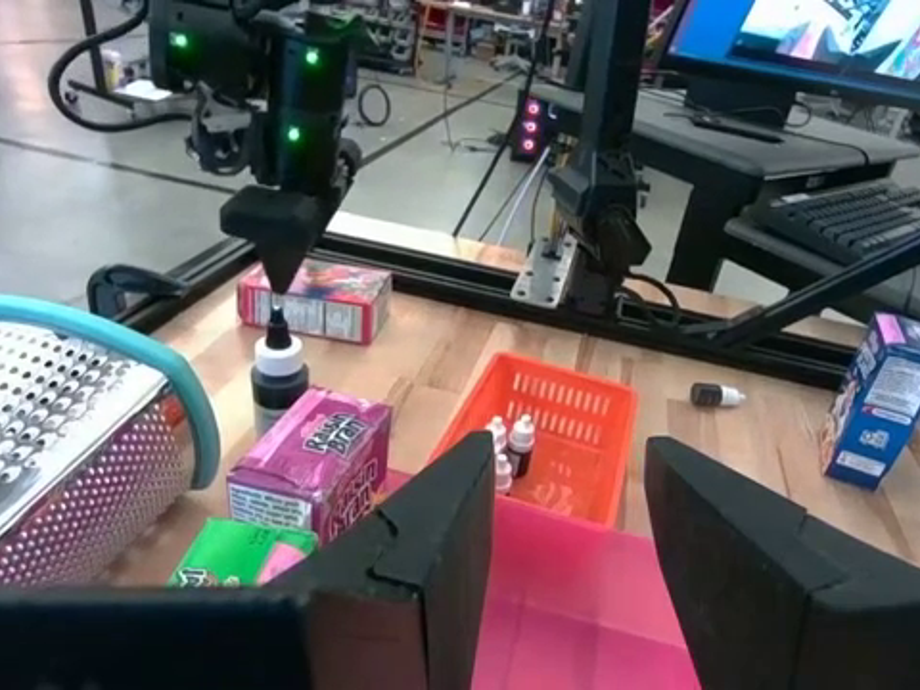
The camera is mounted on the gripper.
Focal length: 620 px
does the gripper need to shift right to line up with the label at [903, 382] Yes.
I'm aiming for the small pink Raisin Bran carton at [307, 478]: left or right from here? Left.
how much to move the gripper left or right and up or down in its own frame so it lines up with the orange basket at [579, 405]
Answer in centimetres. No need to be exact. 4 cm right; 15 cm down.
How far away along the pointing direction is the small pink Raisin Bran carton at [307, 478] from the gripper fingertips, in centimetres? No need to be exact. Approximately 12 cm.
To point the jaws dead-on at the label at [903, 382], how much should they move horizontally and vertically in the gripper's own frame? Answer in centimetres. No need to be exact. 27 cm right; 12 cm down.
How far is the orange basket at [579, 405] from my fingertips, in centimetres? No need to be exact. Approximately 37 cm.
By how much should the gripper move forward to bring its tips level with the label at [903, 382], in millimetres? Approximately 320 mm.
